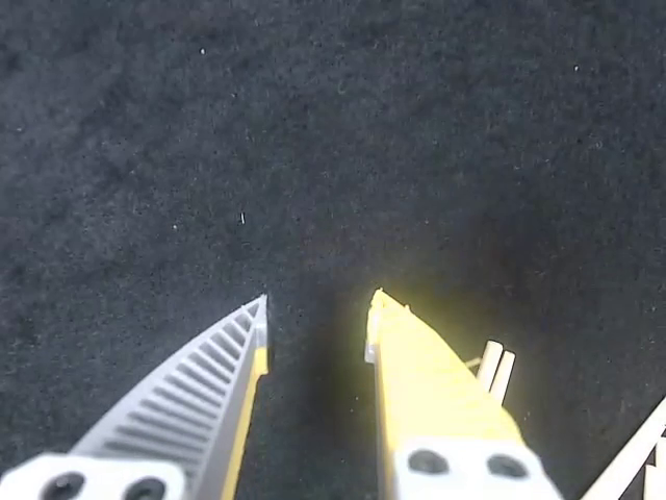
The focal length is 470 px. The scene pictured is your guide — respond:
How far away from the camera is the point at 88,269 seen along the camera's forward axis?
0.152 meters

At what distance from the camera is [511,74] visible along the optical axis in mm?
164

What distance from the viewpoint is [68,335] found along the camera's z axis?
15.4 cm

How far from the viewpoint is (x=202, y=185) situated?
154 millimetres

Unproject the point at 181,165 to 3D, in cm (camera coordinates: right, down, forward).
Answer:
(-4.5, -2.5, 15.2)

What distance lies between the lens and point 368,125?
0.522 feet

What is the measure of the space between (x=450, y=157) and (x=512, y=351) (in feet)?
0.247

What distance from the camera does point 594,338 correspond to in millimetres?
180

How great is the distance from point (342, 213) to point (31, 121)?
0.329 ft

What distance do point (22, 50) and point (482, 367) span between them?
184mm

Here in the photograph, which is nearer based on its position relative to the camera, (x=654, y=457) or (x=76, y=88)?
(x=76, y=88)

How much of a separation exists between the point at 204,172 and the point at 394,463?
11.0cm

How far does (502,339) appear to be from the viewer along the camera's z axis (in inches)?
6.89

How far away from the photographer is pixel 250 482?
0.549 ft

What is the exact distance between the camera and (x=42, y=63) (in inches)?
5.61

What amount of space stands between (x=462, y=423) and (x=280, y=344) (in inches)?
3.52

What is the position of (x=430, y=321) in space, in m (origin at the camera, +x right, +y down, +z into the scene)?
(0.039, 0.028, 0.170)

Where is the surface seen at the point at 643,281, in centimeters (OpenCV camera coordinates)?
(12.2, 1.4, 18.1)

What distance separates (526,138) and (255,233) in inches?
3.96
